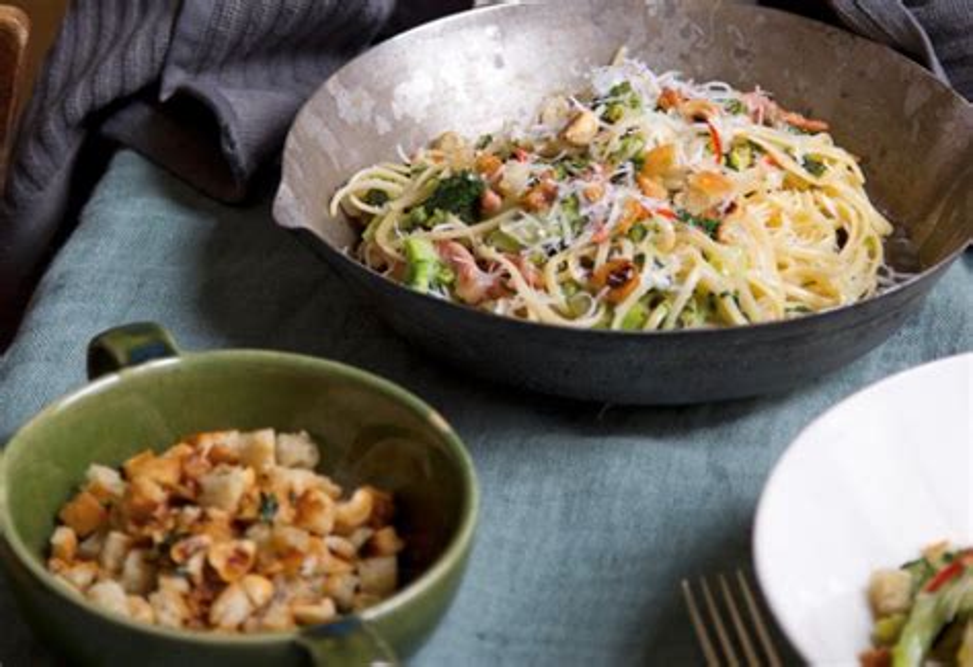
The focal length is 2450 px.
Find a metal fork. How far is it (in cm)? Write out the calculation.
Position in the image: (733, 620)
Opposite edges: (686, 579), (770, 665)
Apparent size = sqrt((770 - 686)^2 + (665 - 579)^2) = 120 px
Real size ≈ 3.7 cm
Distance = focal length * real size / apparent size = 2450 * 3.7 / 120 = 75.5 cm
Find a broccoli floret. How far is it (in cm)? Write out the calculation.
Position in the image: (456, 195)
Opposite edges: (423, 206), (485, 187)
Apparent size = sqrt((485 - 423)^2 + (206 - 187)^2) = 65 px
Real size ≈ 2.4 cm
Distance = focal length * real size / apparent size = 2450 * 2.4 / 65 = 90.5 cm
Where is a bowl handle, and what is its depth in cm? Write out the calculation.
Position in the image: (128, 347)
Opposite edges: (89, 358), (171, 337)
Apparent size = sqrt((171 - 89)^2 + (358 - 337)^2) = 85 px
Real size ≈ 2.7 cm
Distance = focal length * real size / apparent size = 2450 * 2.7 / 85 = 77.8 cm
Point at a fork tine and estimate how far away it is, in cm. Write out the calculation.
Position in the image: (719, 624)
Opposite edges: (703, 577), (733, 665)
Apparent size = sqrt((733 - 703)^2 + (665 - 577)^2) = 93 px
Real size ≈ 2.8 cm
Distance = focal length * real size / apparent size = 2450 * 2.8 / 93 = 73.8 cm
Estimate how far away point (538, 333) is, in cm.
81.4
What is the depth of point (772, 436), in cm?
86.7
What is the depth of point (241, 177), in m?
1.00
